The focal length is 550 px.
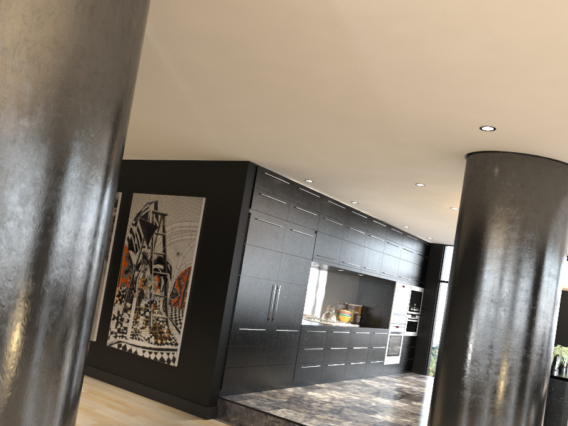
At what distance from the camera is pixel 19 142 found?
40.3 inches

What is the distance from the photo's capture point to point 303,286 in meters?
6.89

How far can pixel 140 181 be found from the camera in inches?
266

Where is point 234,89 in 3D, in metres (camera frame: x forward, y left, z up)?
(3.73, 0.33, 0.82)

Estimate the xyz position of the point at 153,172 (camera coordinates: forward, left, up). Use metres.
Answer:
(6.65, 1.56, 0.48)

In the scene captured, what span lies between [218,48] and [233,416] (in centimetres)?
385

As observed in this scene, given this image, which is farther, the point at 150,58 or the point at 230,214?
the point at 230,214

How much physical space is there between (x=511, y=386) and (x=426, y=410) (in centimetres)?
313

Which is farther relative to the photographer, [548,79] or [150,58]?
[150,58]

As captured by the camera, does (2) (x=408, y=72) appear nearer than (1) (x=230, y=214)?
Yes

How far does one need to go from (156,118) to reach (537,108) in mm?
2980

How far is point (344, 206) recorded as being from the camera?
764 cm

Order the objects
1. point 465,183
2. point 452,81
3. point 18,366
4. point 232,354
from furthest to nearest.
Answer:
point 232,354 > point 465,183 > point 452,81 > point 18,366

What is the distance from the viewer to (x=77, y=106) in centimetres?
110

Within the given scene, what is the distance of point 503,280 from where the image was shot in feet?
13.1

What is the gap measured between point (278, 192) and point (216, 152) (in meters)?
0.93

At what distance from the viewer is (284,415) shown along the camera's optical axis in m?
5.35

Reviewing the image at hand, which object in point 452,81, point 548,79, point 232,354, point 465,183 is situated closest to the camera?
point 548,79

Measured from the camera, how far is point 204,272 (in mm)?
5923

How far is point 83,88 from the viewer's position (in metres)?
1.11

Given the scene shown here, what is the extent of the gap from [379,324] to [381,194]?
140 inches

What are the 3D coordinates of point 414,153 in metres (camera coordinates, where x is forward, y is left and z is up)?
(4.55, -1.06, 0.48)

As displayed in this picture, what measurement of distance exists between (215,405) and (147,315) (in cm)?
133
